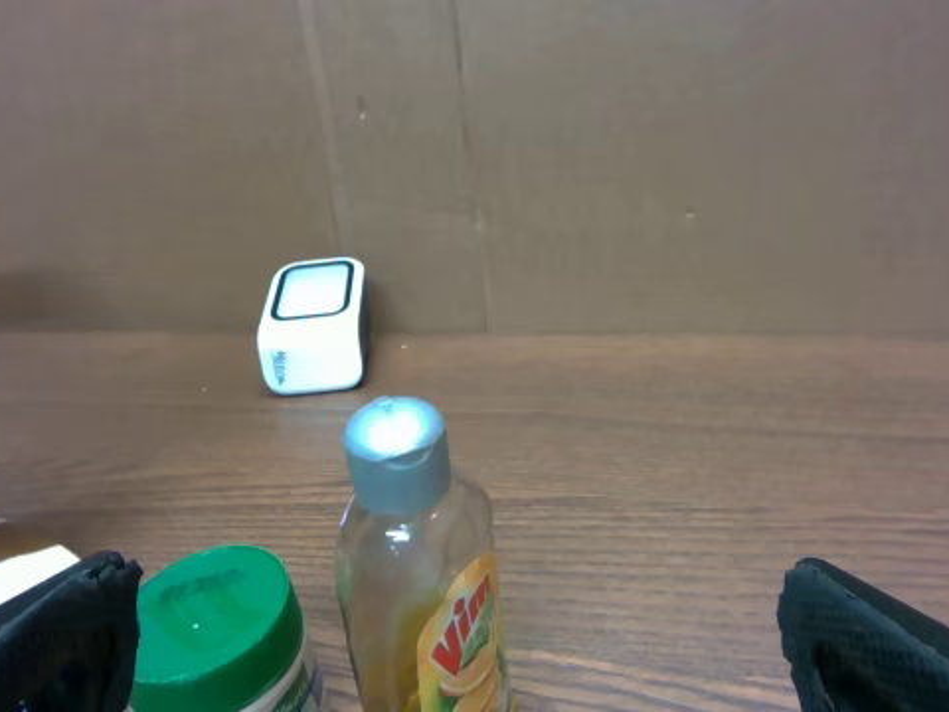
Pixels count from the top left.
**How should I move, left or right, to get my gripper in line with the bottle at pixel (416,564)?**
Looks like left.

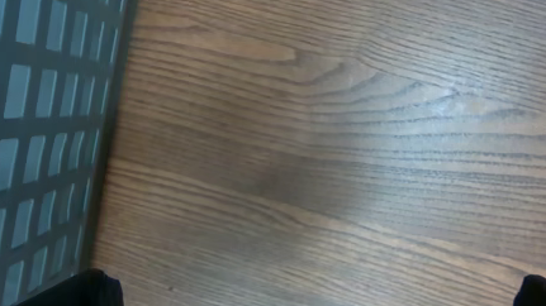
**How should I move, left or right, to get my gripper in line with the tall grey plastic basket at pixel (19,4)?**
Looks like left.

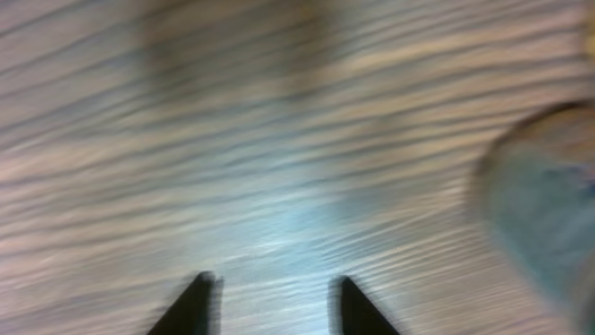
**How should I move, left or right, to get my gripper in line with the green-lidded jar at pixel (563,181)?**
Looks like right.

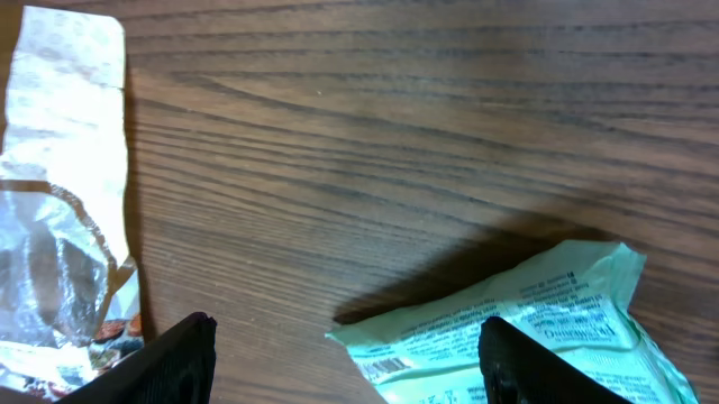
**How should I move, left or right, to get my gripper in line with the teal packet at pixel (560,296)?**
Looks like right.

